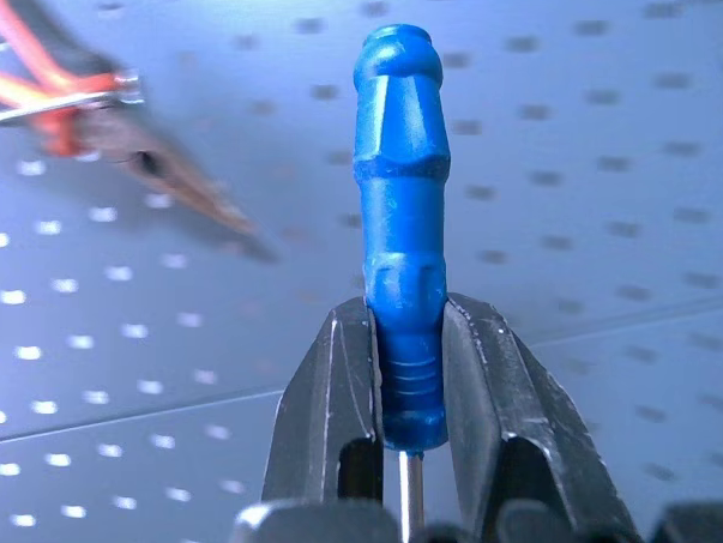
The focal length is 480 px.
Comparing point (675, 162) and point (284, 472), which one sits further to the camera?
point (675, 162)

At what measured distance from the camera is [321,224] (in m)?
0.186

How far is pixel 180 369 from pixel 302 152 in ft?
0.349

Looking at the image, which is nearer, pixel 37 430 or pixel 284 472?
pixel 284 472

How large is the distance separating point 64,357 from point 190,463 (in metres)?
0.073

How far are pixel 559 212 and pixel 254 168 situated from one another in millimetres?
120

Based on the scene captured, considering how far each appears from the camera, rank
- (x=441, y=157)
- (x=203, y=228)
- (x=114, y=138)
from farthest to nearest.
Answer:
(x=203, y=228)
(x=114, y=138)
(x=441, y=157)

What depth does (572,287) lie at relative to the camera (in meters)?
0.188

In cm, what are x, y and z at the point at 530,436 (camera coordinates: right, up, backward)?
(2.2, -2.2, -6.1)

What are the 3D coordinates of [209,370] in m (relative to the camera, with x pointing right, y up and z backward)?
(-0.065, -0.043, -0.203)

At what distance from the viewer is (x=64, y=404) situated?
0.212 m

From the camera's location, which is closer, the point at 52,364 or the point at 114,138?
the point at 114,138

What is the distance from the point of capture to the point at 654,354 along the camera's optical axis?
190 millimetres

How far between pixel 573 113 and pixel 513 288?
7.1 centimetres

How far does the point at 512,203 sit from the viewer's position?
0.185m

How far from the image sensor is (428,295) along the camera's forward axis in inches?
3.64

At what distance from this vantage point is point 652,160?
0.581ft

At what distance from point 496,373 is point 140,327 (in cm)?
17.5

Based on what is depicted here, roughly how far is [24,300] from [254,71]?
141mm

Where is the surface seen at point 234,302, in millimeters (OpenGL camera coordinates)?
(-52, -13, -196)

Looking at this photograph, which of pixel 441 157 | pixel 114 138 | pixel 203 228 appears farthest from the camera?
pixel 203 228

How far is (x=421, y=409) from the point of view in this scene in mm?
93

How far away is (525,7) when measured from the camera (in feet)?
0.565
